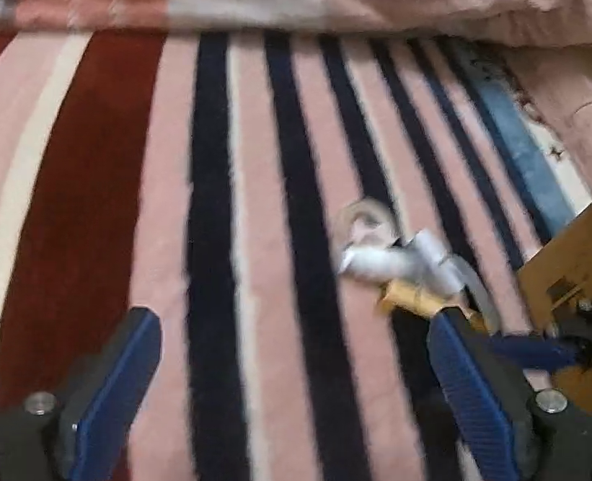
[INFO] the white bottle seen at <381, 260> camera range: 29.7 cm.
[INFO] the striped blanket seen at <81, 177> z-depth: 26.6 cm.
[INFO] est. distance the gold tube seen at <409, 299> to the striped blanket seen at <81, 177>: 23.4 cm.
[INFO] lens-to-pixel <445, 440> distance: 25.2 cm.
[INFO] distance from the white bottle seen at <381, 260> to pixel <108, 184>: 19.0 cm.
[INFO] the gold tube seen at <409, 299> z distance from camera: 29.0 cm.
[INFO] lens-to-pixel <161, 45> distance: 37.3 cm.
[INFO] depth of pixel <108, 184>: 27.2 cm.
